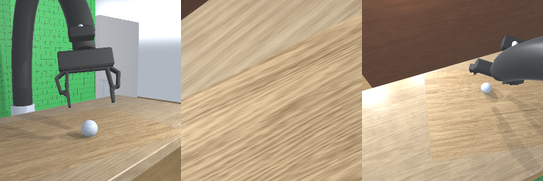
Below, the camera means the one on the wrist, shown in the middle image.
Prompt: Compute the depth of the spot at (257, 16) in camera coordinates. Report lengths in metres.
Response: 0.277

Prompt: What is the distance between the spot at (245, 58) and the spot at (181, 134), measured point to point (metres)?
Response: 0.065

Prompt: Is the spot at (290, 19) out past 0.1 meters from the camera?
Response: Yep

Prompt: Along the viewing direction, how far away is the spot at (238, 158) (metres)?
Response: 0.245

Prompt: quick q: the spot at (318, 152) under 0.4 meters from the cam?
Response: Yep

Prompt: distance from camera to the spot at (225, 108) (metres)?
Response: 0.257

